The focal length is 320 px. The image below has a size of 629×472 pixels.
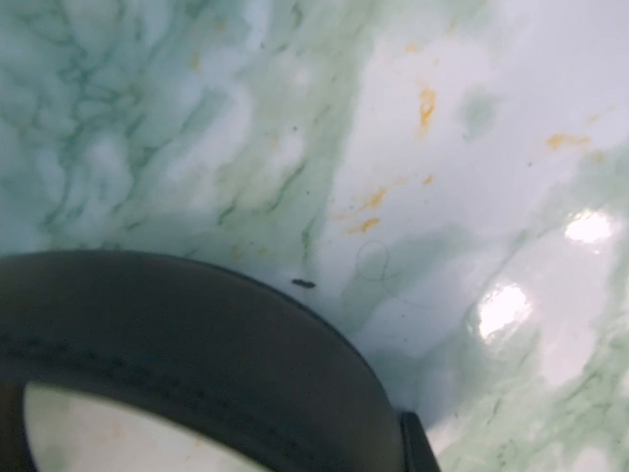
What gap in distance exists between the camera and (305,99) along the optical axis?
0.079 metres

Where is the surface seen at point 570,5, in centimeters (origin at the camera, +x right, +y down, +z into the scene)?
(5.5, -4.7, 6.3)

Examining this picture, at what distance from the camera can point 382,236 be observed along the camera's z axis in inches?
3.20

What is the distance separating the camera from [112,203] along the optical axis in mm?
95

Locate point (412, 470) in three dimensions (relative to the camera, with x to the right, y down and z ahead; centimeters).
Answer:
(2.2, 4.9, 6.8)

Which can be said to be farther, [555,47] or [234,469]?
[234,469]

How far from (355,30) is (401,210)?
0.130 ft

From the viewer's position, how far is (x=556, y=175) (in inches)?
2.74

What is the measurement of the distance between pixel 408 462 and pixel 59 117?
0.377 feet

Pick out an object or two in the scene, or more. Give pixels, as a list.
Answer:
- loose black coil (191,326)

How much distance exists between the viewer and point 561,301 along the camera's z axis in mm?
74

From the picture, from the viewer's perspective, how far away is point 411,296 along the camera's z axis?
0.271 ft

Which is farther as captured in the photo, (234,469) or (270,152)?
(234,469)

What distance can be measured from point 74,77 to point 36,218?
0.119ft

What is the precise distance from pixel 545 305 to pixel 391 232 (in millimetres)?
44

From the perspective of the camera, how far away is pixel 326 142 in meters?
0.080

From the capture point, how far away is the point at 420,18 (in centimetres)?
7.0

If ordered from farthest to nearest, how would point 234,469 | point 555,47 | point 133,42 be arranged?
point 234,469
point 133,42
point 555,47
